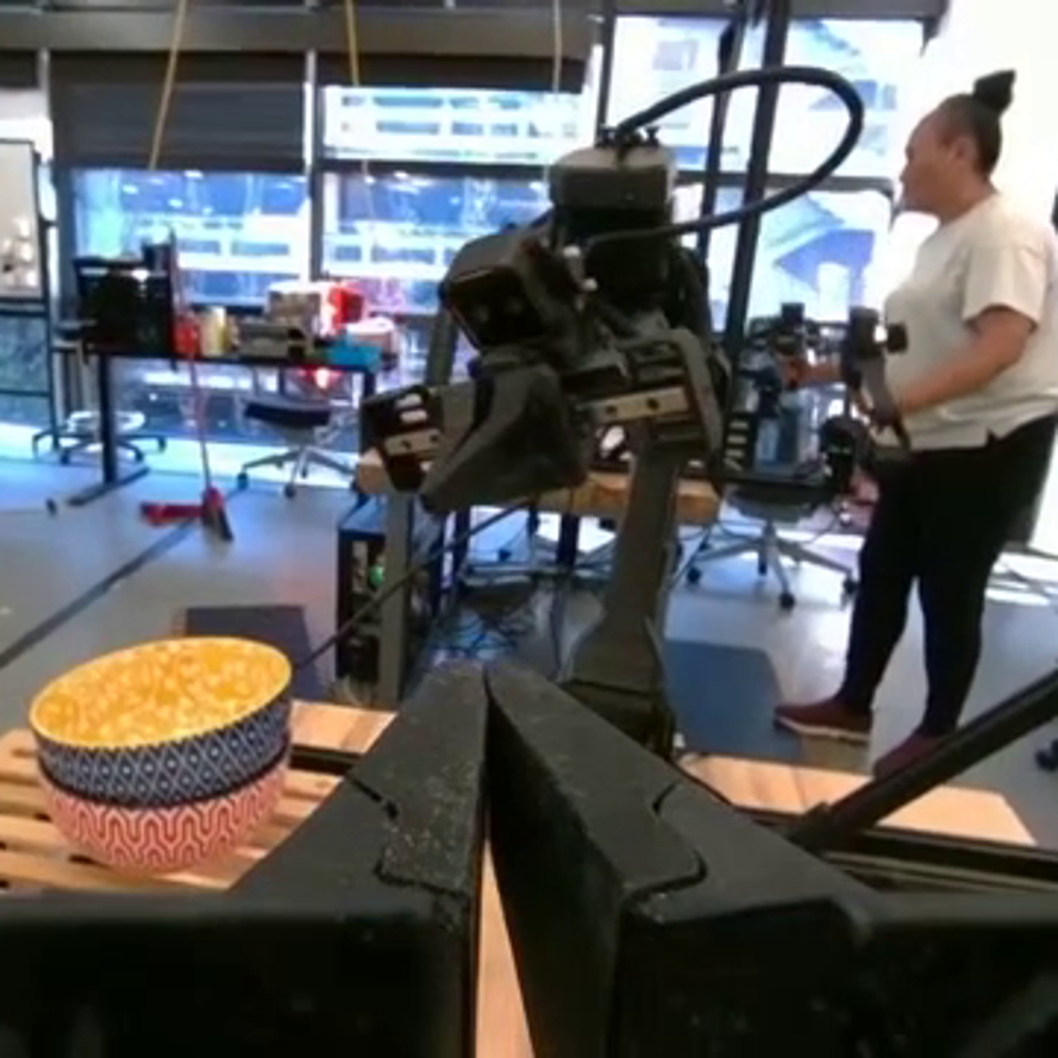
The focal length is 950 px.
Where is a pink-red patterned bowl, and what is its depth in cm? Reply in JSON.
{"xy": [163, 839], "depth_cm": 43.0}
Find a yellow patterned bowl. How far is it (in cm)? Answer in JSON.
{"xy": [189, 750], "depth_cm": 42.9}
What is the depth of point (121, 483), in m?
4.75
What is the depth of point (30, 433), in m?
5.08
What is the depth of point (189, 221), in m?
4.87
